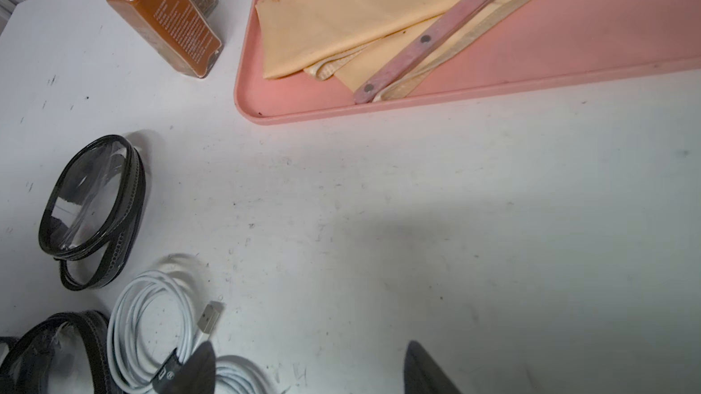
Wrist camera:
up or down, gripper frame, gripper line to the fork at column 426, row 45, how far
In mm, please.
Answer: 76mm up
up or down, gripper frame, gripper line to the pink tray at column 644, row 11, how far
In mm, please.
Answer: 94mm up
What side-to-side motion aligns the claw with the fork at column 426, row 45? In mm, please.
Answer: 74mm right
Is the pink tray to your left, gripper-wise? True or false?
Answer: false
Is the fork at column 426, row 45 still farther away than 100mm along the line the tool tip is pointing? True or false?
Answer: true
